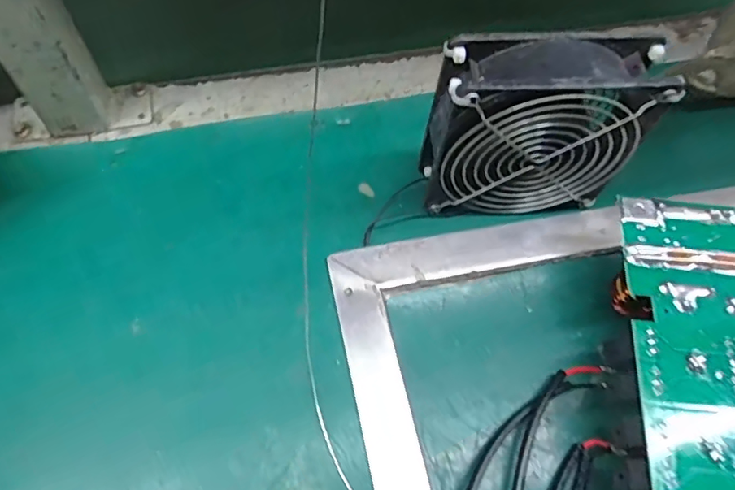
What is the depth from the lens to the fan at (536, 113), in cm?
33.5
